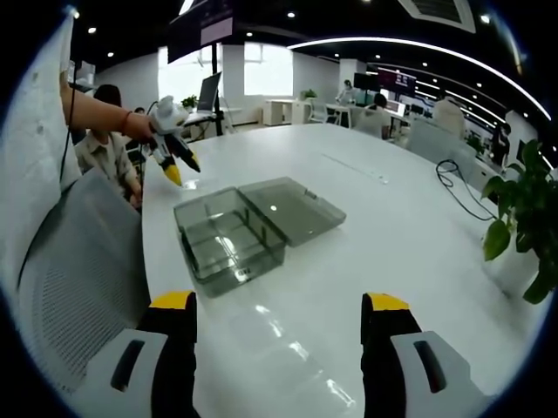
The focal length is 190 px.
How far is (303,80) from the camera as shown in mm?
4682

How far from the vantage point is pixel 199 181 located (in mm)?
440

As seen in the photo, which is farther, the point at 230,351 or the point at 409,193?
the point at 409,193

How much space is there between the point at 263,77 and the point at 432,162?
5.06 metres

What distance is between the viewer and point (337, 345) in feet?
0.50

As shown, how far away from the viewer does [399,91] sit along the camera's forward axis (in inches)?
67.43

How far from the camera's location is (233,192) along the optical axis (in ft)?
1.03

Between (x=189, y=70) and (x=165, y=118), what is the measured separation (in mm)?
4818

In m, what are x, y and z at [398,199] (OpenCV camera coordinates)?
(0.289, -0.034, 0.385)

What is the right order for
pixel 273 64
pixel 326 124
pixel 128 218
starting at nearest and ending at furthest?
pixel 128 218 < pixel 326 124 < pixel 273 64

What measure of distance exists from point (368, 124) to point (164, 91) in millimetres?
4530

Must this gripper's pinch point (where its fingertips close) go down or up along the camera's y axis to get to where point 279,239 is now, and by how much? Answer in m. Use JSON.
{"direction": "up", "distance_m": 0.029}

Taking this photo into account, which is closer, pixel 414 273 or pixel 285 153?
pixel 414 273

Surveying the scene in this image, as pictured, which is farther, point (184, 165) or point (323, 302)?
point (184, 165)

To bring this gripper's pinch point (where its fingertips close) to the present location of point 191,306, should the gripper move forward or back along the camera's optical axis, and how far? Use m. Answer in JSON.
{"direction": "back", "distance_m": 0.036}

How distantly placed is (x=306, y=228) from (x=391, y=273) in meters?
0.14

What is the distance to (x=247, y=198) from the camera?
294mm

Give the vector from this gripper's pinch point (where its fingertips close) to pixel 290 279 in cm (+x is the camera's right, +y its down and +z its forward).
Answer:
(1.0, 2.2, 10.0)

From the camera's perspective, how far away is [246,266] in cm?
19.4

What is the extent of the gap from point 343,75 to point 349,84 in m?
1.79

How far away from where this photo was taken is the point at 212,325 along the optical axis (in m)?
0.17

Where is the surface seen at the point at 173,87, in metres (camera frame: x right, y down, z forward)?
(-2.613, -3.094, 3.178)

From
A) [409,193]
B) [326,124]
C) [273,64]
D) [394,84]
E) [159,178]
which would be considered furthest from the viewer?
[273,64]

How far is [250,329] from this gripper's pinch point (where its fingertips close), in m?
0.09

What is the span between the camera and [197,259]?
24.3 centimetres

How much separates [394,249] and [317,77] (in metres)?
6.52

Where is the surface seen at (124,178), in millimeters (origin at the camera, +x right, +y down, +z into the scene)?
(-847, -194, 730)
